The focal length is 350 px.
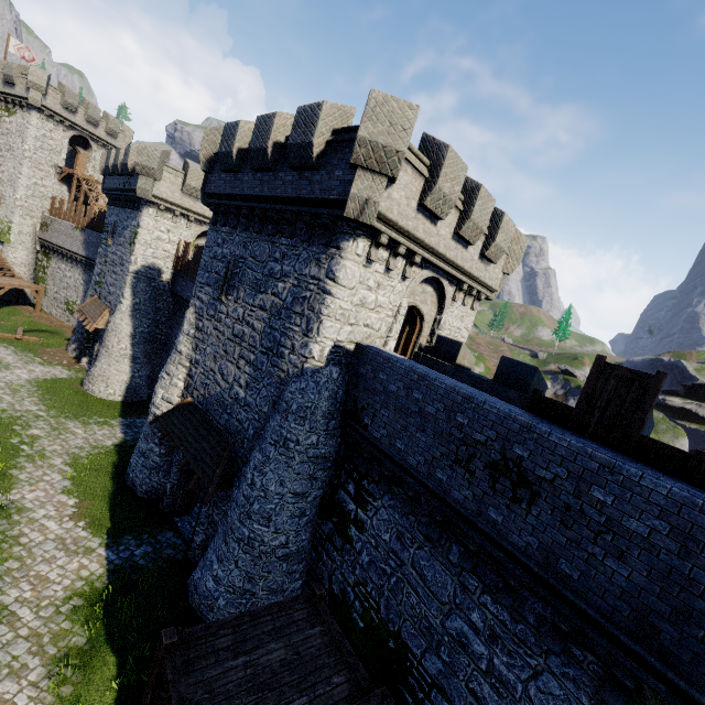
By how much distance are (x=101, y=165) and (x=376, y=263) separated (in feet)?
98.5

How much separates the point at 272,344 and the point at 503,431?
803 cm

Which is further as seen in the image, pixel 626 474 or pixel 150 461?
pixel 150 461

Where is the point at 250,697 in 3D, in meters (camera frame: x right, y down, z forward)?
(-2.07, 7.01, 7.15)

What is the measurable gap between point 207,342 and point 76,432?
445 inches

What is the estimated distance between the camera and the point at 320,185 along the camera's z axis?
428 inches

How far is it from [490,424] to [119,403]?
25792 millimetres

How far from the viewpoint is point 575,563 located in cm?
626

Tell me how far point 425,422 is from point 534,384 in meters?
4.77

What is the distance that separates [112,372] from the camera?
24656mm

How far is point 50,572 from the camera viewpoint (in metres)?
11.9

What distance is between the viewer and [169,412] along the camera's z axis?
15891 millimetres

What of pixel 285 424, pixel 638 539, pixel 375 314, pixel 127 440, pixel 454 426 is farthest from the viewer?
pixel 127 440

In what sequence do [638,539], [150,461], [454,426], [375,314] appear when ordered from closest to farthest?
1. [638,539]
2. [454,426]
3. [375,314]
4. [150,461]

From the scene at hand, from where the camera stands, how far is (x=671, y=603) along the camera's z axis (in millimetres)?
5270

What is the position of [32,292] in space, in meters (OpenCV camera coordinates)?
(-32.34, -6.07, 35.62)

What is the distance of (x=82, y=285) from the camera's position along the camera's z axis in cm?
3559

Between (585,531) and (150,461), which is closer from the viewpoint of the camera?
(585,531)

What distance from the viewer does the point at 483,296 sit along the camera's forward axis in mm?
16797

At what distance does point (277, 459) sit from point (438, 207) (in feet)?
31.5

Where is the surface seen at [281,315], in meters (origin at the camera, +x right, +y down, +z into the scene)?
(-2.48, -1.29, 12.28)

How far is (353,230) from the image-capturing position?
10.5 metres

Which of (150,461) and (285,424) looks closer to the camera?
(285,424)
